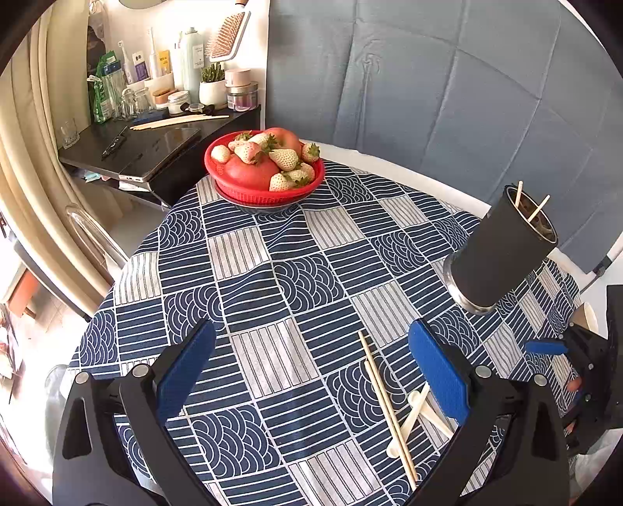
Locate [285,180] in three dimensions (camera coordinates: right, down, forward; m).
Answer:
(-0.031, -0.091, 0.287)

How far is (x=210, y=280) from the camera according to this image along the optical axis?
27.8 cm

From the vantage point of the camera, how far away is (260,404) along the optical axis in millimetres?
199

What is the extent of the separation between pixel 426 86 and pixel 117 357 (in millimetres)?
648

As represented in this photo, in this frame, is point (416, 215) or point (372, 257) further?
point (416, 215)

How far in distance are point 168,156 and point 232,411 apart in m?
0.370

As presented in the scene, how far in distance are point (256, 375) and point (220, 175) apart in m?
0.240

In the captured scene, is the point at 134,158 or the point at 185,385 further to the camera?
the point at 134,158

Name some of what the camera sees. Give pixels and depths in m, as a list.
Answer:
- dark side desk [146, 141]: 0.364 m
- blue panel [442, 76]: 0.309 m
- chopsticks [385, 404]: 0.203 m

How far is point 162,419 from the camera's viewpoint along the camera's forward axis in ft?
0.165

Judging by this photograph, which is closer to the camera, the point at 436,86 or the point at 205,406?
the point at 205,406

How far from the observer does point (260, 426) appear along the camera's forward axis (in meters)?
0.185

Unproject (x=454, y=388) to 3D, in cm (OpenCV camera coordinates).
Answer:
(5.0, 4.7, 6.2)

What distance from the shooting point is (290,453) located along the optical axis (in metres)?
0.170

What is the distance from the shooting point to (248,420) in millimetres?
187

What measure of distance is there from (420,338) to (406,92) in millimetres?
468

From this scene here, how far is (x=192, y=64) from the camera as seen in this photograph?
39.0 centimetres

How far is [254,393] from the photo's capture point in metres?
0.205
